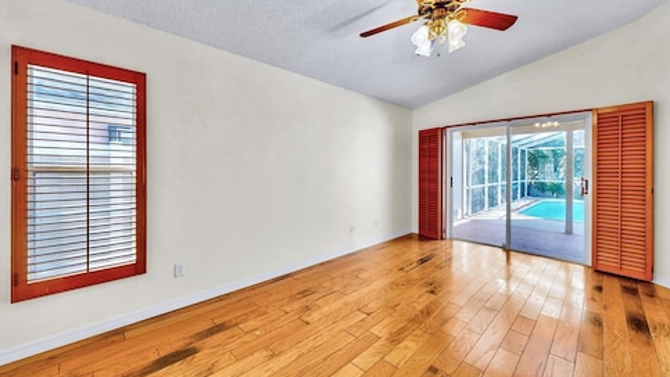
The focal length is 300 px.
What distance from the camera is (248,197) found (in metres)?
3.25

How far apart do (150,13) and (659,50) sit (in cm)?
497

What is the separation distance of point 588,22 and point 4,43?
5.12 m

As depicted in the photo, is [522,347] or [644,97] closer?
[522,347]

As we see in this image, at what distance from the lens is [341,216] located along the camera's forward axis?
14.4ft

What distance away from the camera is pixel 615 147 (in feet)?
11.2

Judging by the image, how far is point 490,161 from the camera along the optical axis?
20.5 feet

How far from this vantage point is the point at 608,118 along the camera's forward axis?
3437mm

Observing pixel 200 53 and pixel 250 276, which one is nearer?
pixel 200 53

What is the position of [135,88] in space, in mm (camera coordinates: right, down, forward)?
(-1629, -831, 2395)

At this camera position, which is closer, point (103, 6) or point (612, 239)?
point (103, 6)

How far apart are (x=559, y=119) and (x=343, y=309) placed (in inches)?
146

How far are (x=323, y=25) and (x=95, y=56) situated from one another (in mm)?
1833

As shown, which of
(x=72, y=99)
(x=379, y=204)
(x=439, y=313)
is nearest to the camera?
(x=72, y=99)

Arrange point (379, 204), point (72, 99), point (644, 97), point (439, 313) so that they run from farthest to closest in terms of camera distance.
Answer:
point (379, 204), point (644, 97), point (439, 313), point (72, 99)

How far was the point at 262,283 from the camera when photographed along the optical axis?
133 inches

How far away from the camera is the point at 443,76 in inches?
162

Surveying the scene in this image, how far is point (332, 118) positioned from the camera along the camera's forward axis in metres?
4.14

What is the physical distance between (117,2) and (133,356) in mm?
2520

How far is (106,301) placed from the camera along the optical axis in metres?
2.40

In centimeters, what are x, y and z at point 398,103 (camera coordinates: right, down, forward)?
(113, -153, 515)

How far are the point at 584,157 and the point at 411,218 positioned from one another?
277cm

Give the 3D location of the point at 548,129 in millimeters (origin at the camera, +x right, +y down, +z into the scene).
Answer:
(3157, -887, 4291)
